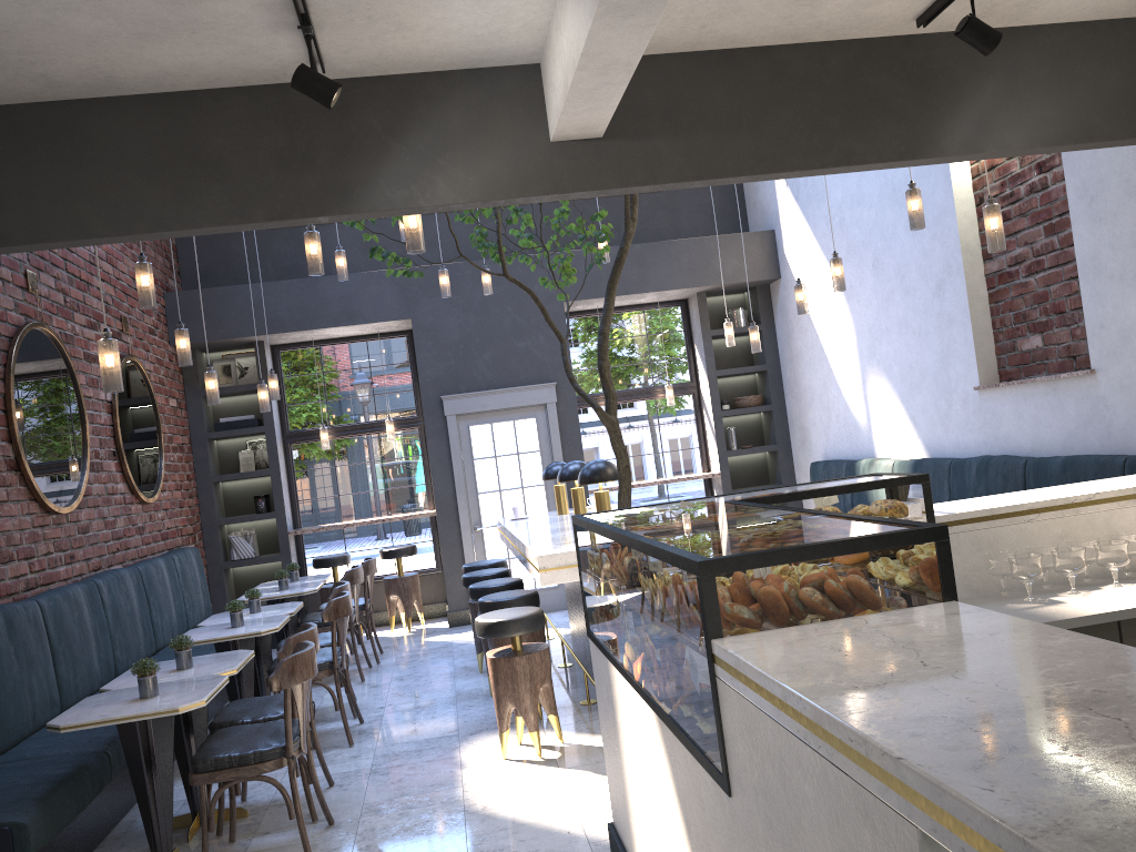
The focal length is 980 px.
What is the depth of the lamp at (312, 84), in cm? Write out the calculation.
Opposite edges: (294, 71), (339, 98)
Actual size ≈ 16.6 cm
Size in pixels = √((339 − 294)² + (98 − 71)²) = 52 px
Distance from the camera = focal length × actual size / size in pixels = 980 × 16.6 / 52 = 312.8 cm
